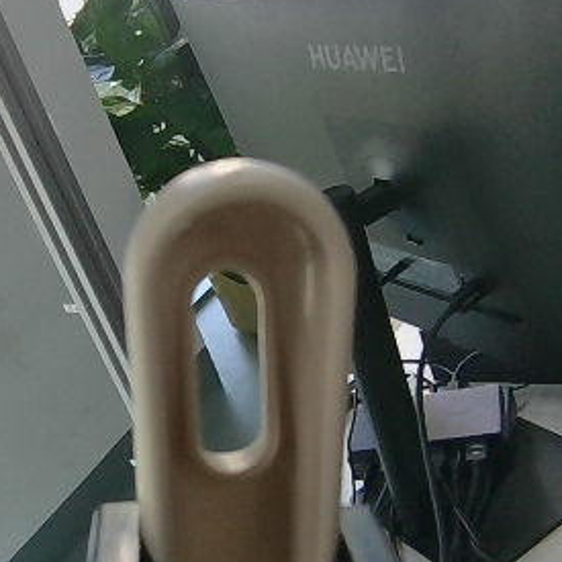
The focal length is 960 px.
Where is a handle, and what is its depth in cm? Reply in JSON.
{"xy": [240, 524], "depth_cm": 13.8}
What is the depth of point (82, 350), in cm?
216.2
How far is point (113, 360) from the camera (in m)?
0.730
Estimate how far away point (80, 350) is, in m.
2.157
